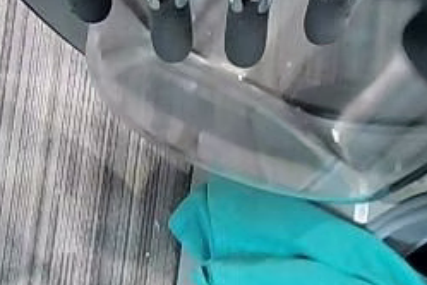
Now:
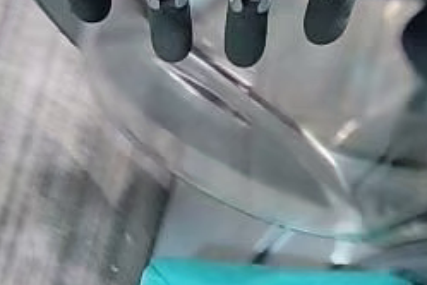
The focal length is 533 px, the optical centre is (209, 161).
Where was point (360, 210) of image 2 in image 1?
[368, 171]
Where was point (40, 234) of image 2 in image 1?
[73, 231]
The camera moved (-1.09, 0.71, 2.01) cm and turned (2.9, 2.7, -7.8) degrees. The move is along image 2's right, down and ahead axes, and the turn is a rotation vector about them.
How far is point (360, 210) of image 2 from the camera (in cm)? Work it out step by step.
In image 1: (368, 171)
Lens distortion: small
With the camera's turn undone = (368, 171) rotated by (-2.9, -2.7, 7.8) degrees = (337, 217)
Shift in x = 337 - 360 = -23 px
Pixels from centre = 337 - 209 = 128 px
Depth = (focal length · move right - pixels from centre · move ahead) / shift = (533 · (-1.09) - 128 · 2.01) / (-23) = (-580.97 - 257.28) / (-23) = -838.25 / (-23) = 36.4 cm
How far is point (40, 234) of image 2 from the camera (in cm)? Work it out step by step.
In image 1: (73, 231)
Lens distortion: small
With the camera's turn undone = (73, 231) rotated by (-2.9, -2.7, 7.8) degrees = (35, 238)
Shift in x = 35 - 40 = -5 px, too small to triangulate
Estimated depth ≈ 61.0 cm
